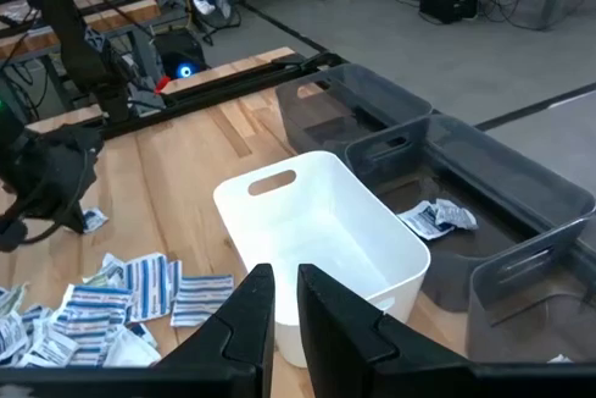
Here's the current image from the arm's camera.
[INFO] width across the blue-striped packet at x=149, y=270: 42 mm
